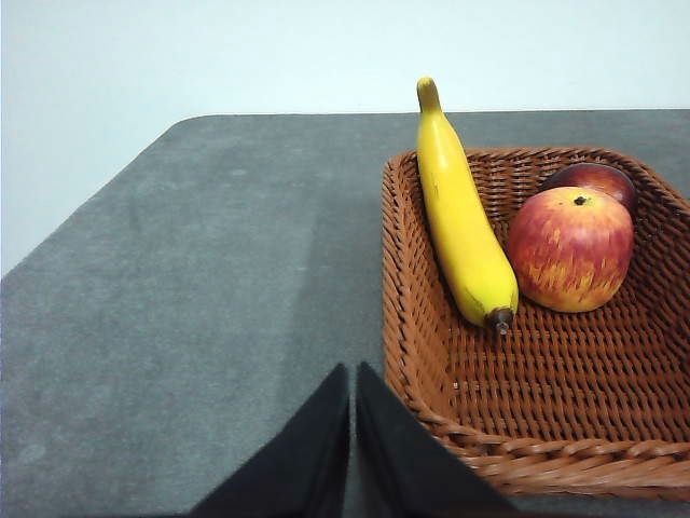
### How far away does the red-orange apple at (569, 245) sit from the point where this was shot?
Roughly 275 mm.

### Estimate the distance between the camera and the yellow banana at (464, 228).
Roughly 312 mm.

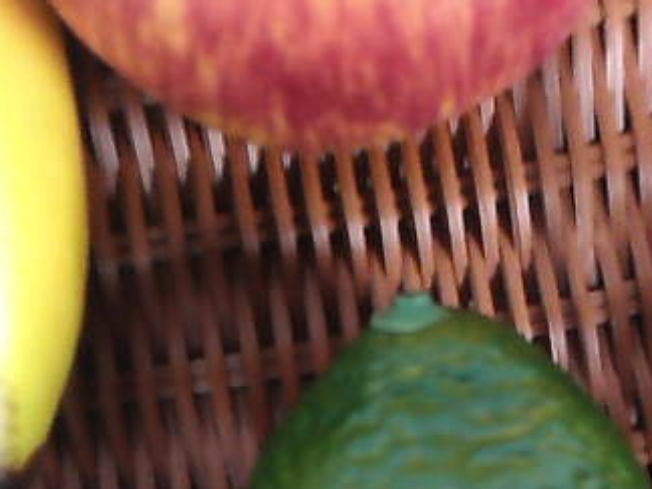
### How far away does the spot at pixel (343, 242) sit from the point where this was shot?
Roughly 147 mm.

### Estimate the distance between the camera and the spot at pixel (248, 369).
Roughly 145 mm.

